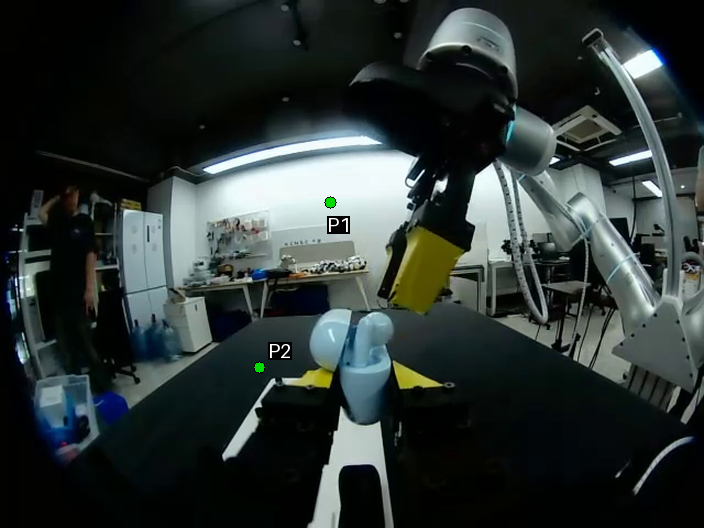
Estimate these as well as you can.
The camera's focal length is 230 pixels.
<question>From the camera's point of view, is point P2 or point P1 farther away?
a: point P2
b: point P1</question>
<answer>b: point P1</answer>
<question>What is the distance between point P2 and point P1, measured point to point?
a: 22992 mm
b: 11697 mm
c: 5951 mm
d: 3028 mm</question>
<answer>d: 3028 mm</answer>
